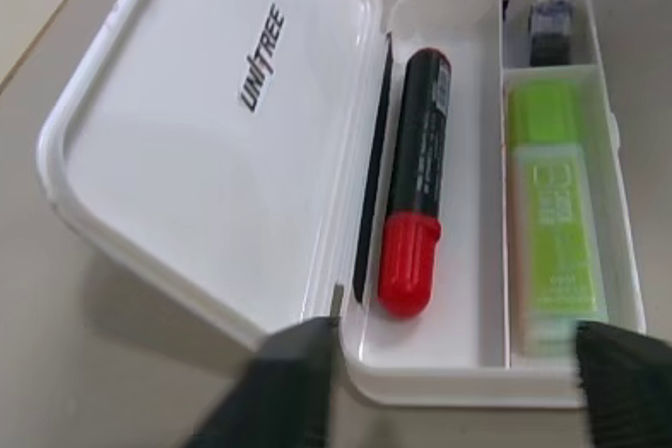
I'm wondering whether the marker near 416,178 is less wide than 0.03 metres. True or false?
Answer:
true
How far from the camera would you say the marker near 416,178 is? Give it in meters. A rough figure will do.
Answer:
Estimated at 0.22 metres.
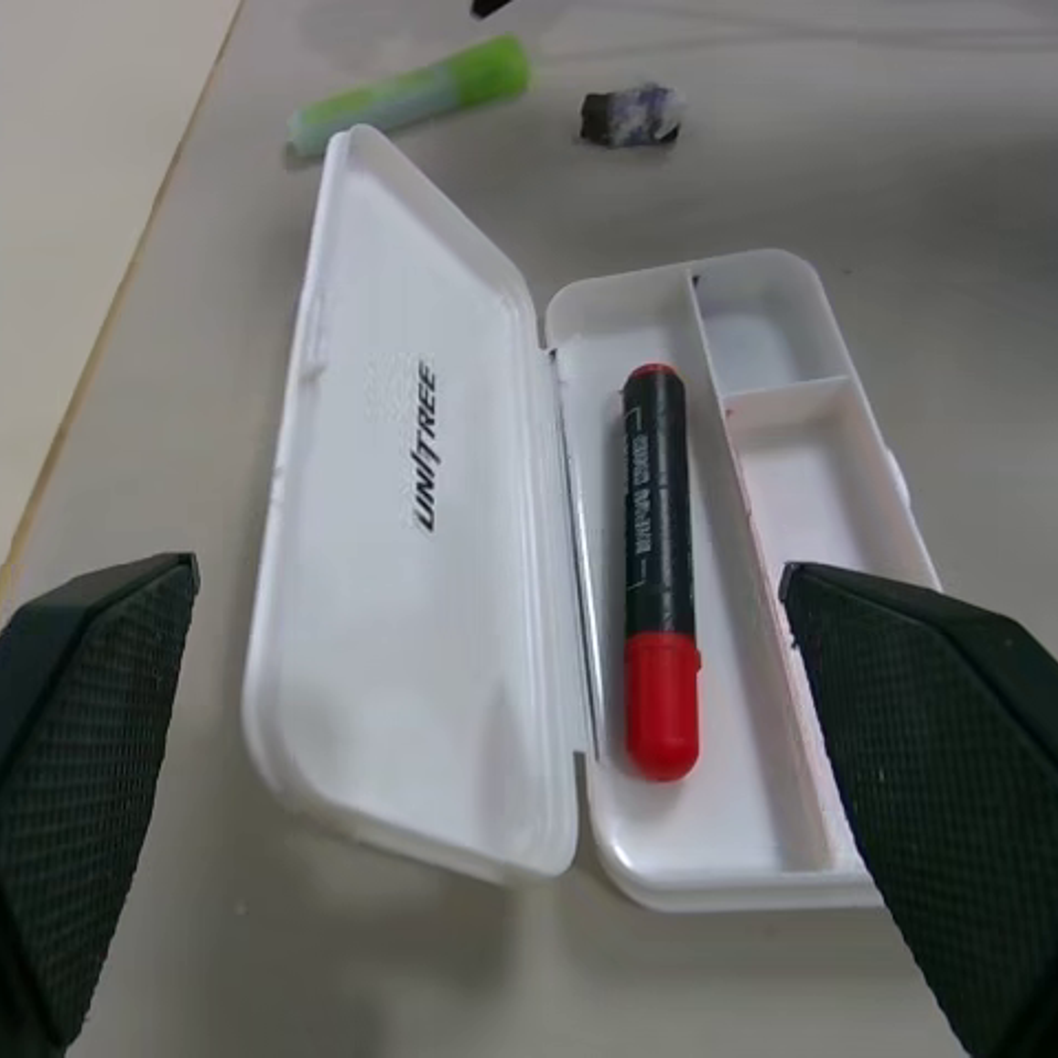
How far from the camera would you say the red marker near 660,571 is? Give it in meters. A rough figure will do.
Answer:
Estimated at 0.21 metres.
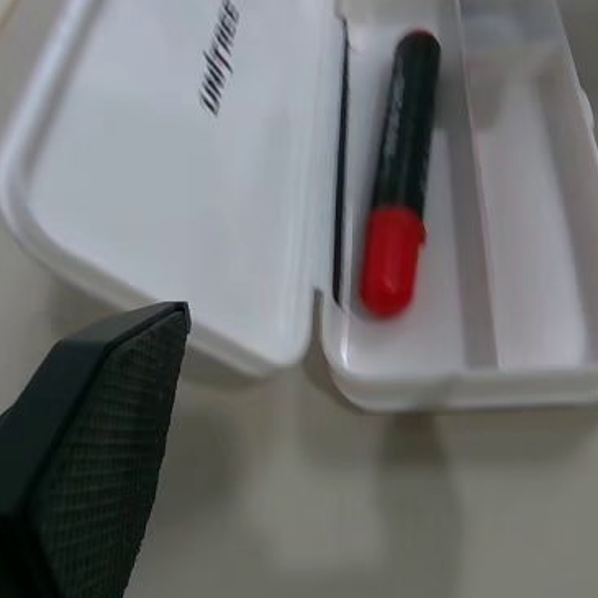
How far from the camera would you say the red marker near 398,194 is? Give it in meters. A rough figure will do.
Answer:
Estimated at 0.20 metres.
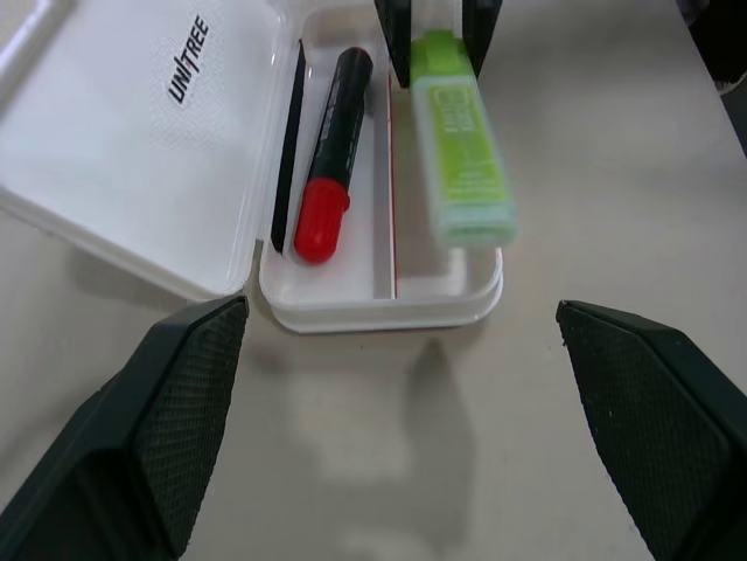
How far from the camera would you say the red marker near 330,157 is? Give it in meters. A rough figure will do.
Answer:
Estimated at 0.19 metres.
